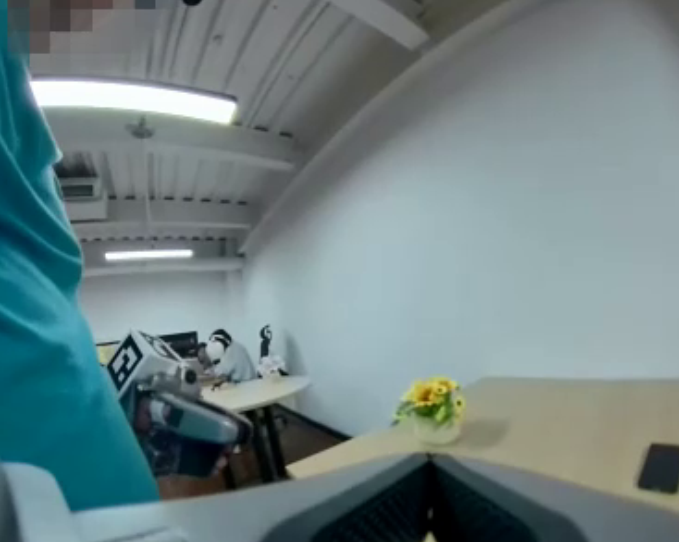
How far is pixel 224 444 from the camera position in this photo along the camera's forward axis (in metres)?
0.25

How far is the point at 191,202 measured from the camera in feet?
13.21

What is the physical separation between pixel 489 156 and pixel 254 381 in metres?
2.14

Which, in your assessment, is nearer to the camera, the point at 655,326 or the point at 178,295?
the point at 655,326

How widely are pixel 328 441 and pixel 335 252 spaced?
183.1 centimetres

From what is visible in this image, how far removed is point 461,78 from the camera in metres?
1.32

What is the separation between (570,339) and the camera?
81.1 centimetres

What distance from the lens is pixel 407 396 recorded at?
0.67 m

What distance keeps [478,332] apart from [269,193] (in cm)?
311.3

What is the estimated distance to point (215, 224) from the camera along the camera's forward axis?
4204mm

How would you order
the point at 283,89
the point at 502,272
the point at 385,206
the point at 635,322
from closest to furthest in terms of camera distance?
the point at 635,322
the point at 502,272
the point at 385,206
the point at 283,89

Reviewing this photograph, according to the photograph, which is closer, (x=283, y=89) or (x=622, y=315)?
(x=622, y=315)

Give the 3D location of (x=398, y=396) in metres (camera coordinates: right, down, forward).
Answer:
(0.367, 0.838, 1.714)

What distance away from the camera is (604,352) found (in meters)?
0.69

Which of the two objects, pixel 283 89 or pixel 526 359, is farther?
pixel 283 89

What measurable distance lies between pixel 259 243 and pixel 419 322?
317.4 centimetres

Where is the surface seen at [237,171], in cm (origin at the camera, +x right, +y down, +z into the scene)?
(-123.9, -119.6, 345.0)

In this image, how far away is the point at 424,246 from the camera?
1.54m

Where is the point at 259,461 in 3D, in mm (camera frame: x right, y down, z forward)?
(-595, 1207, 1628)

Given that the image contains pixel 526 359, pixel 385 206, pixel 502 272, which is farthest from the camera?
pixel 385 206

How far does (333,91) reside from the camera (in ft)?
7.33

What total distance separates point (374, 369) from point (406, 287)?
0.69 m

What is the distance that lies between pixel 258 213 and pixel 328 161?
1.82 meters
